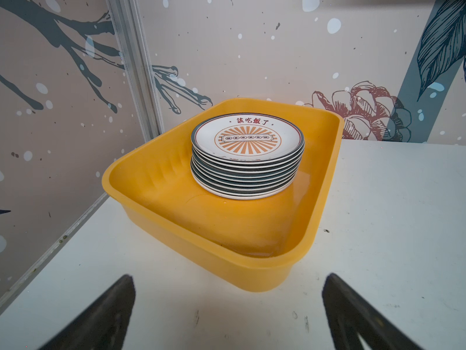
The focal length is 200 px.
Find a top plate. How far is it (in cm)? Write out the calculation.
Pixel: (241, 136)
Edge pixels: (191, 137), (303, 137)
Size in the image = 303 - 191 = 112 px
True size ≈ 17.6 cm
Distance from the camera = focal length × true size / size in the image = 200 × 17.6 / 112 = 31.4 cm
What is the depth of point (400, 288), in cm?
19.4
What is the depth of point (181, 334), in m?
0.170
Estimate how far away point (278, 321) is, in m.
0.176
